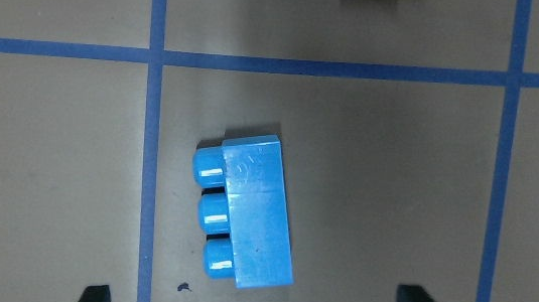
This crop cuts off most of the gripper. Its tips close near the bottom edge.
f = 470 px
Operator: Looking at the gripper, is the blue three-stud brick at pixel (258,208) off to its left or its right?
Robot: Right
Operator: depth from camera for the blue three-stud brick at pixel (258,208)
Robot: Approximately 29.7cm
